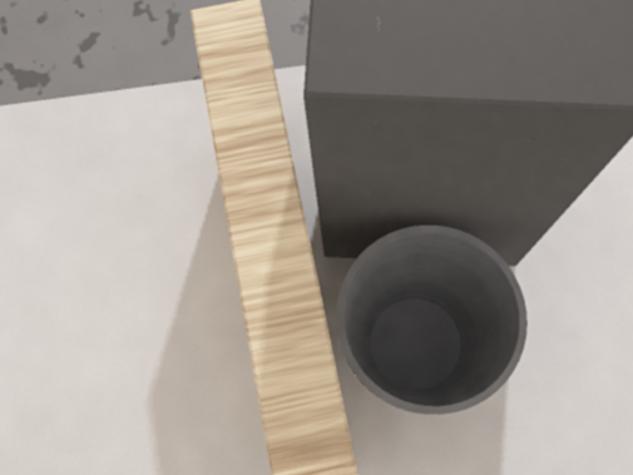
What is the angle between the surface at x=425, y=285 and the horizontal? 77 degrees
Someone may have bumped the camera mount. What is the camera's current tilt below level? 74 degrees
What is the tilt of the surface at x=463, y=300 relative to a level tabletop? 77 degrees
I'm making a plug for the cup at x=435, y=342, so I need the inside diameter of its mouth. 5.4 cm
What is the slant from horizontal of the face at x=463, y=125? 90 degrees
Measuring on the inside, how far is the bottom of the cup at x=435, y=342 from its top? 5.9 cm
